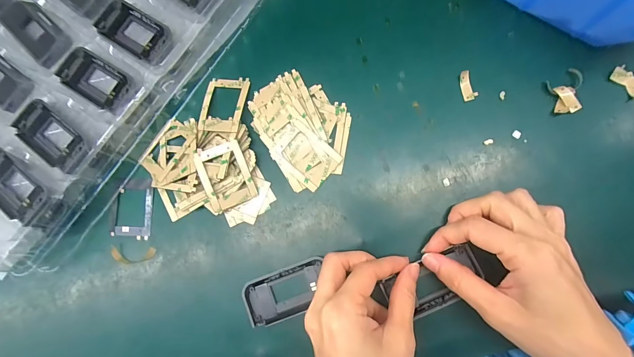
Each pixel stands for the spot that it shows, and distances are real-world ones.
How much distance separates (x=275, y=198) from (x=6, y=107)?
25.7 cm

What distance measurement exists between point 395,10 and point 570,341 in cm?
28.3

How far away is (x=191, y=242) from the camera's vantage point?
0.935 ft

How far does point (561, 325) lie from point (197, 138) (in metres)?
0.30

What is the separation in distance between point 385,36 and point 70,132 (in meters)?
0.29

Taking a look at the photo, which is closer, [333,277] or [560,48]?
[333,277]

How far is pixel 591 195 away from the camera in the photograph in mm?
259

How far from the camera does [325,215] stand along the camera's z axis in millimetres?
275

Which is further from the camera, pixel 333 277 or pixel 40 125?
pixel 40 125

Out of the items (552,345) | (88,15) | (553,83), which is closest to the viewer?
(552,345)

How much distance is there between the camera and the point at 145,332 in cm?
28.2

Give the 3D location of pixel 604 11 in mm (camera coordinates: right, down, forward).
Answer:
(213, -123, 236)

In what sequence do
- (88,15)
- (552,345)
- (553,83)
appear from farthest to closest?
(88,15) → (553,83) → (552,345)

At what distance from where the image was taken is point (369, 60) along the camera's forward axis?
288mm

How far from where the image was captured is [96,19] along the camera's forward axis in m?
0.29

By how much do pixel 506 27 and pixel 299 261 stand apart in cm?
27.2

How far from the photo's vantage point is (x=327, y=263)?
0.24 m

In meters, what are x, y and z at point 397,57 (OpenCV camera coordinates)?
(0.072, -0.108, 0.285)

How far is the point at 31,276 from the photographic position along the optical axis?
296 millimetres

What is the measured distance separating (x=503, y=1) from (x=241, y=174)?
276 millimetres

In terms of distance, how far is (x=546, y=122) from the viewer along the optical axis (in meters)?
0.27

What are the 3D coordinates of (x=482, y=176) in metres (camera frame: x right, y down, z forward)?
(0.138, -0.001, 0.266)

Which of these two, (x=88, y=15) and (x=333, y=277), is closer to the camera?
(x=333, y=277)
